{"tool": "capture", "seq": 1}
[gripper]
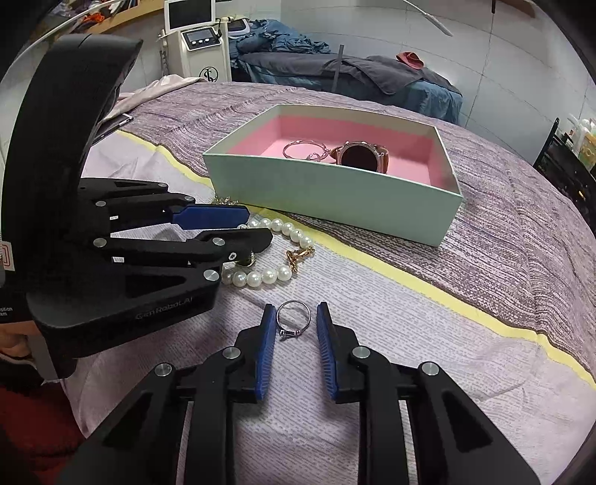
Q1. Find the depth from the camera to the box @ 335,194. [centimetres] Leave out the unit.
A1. 15.1

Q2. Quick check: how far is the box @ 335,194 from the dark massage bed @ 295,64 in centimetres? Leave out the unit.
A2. 124.9

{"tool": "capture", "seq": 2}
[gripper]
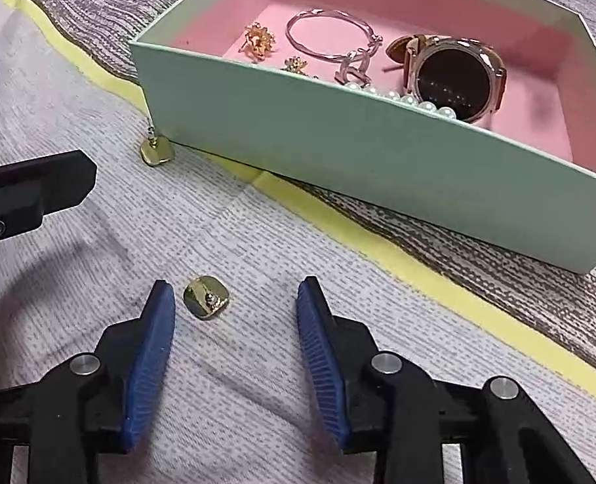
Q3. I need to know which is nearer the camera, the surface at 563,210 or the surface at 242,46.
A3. surface at 563,210

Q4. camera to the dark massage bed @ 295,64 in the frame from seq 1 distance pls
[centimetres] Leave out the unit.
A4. 93.6

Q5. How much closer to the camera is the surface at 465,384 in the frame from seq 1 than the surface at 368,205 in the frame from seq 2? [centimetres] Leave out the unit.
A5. 6.8

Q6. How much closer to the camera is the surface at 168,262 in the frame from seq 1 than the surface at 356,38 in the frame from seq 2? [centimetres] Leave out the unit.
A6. 11.8

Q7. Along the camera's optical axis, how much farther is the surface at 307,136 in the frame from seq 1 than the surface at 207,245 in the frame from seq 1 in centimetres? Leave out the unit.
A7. 15.9

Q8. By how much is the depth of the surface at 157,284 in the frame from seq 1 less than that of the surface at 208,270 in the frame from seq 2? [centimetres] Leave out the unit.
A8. 5.5

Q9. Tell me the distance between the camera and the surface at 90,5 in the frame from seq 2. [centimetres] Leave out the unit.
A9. 20.3

